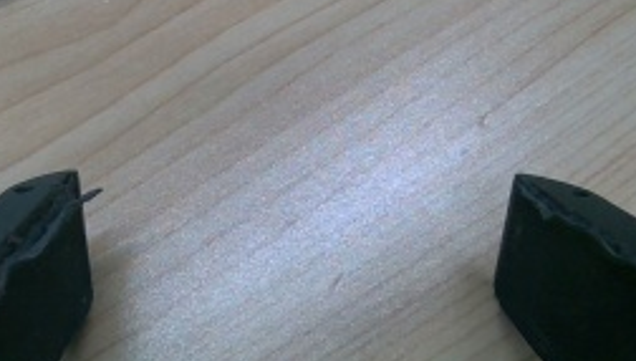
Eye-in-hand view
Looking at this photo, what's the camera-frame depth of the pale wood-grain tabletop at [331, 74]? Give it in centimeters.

12.9

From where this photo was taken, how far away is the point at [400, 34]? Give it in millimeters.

136

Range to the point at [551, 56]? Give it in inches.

5.4

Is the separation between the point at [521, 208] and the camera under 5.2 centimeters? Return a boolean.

false

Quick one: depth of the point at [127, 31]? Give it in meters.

0.128

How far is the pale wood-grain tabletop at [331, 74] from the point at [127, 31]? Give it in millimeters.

49

